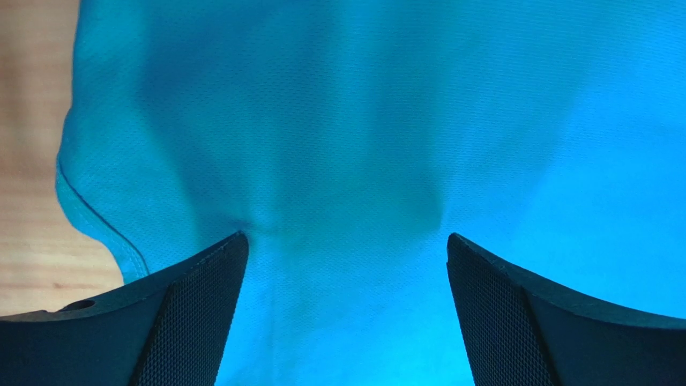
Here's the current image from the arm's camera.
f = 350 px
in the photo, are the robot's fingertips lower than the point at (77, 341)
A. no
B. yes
A.

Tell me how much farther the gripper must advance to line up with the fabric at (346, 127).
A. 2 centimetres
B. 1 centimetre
A.

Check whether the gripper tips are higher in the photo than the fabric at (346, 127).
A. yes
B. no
B.

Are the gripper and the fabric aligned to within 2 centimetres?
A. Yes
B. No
B.

